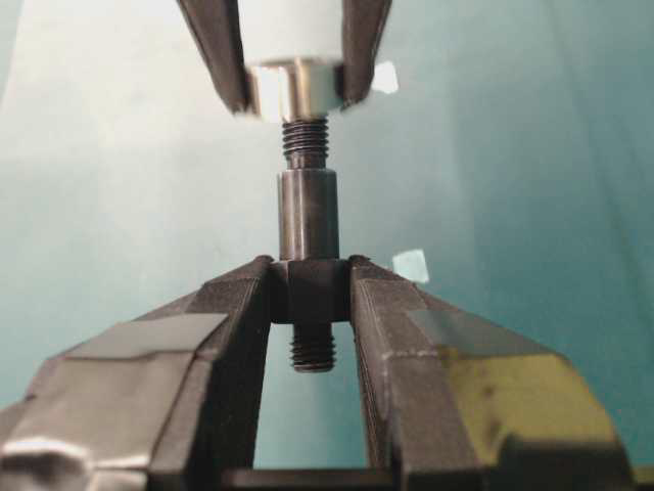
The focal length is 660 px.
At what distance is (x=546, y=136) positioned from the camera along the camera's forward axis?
0.829ft

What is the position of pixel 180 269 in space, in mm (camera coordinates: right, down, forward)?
(-55, 6, 255)

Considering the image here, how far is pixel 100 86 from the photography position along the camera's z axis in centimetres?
29.8

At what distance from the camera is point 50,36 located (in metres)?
0.317

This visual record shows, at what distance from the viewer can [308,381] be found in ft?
0.763

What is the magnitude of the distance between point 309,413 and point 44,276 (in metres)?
0.119

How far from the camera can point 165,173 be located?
27.4cm

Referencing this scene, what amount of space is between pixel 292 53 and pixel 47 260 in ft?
0.441

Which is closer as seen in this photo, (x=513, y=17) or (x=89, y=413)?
(x=89, y=413)

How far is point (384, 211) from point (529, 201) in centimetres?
5.3

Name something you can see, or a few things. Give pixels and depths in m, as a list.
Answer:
- washer (291, 91): 0.139 m
- shaft (308, 219): 0.158 m

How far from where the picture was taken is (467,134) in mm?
259

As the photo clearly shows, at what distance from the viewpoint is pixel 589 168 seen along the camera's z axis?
0.245 m

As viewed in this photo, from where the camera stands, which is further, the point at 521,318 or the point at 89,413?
the point at 521,318

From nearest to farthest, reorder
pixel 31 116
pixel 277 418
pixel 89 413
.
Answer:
pixel 89 413 < pixel 277 418 < pixel 31 116

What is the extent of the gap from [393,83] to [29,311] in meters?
0.171

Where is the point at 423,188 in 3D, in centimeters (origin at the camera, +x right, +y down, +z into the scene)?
(3.8, -2.5, 25.3)

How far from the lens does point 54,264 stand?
0.860 ft
